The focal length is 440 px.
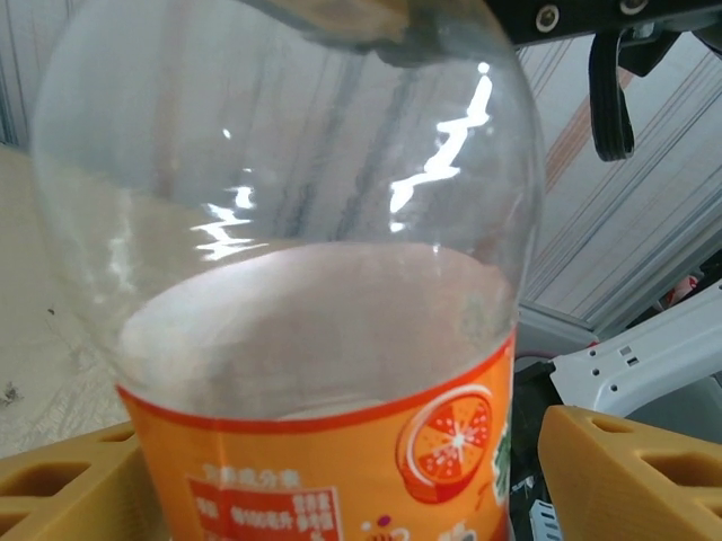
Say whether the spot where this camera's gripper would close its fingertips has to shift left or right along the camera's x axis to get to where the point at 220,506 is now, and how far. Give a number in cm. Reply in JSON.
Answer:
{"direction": "left", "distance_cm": 1.8}

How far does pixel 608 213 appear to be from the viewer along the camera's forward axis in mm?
627

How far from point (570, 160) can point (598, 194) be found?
0.07m

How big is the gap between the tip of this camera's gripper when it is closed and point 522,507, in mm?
470

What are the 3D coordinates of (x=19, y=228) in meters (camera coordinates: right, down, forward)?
(-0.389, -0.045, 0.502)

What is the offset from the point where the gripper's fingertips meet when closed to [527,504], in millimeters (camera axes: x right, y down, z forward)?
(184, 222, 377)

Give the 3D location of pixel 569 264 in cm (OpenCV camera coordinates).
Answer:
(33.5, -0.5, 69.0)

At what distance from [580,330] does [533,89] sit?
0.42 metres

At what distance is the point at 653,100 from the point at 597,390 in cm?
37.9

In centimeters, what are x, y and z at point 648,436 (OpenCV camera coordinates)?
(5.0, 2.9, 7.4)

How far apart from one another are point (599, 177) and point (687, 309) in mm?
293

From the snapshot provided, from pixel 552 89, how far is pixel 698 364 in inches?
13.62

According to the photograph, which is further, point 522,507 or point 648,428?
point 522,507

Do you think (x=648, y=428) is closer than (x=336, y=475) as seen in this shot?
No

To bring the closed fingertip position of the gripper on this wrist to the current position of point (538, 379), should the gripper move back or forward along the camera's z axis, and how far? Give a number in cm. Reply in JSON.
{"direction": "forward", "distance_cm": 31.6}

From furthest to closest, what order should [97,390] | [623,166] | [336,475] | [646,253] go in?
[646,253], [623,166], [97,390], [336,475]

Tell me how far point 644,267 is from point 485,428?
29.69 inches

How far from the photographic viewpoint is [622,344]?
1.237 feet

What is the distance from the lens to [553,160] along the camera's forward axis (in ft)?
1.92

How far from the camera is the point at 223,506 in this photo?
5.5 cm

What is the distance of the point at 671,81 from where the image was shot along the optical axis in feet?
1.69

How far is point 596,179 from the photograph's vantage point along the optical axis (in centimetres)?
59.7

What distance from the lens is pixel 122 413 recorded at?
400 mm

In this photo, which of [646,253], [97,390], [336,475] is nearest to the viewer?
[336,475]

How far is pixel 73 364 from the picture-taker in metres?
0.41

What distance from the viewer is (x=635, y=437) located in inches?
2.89
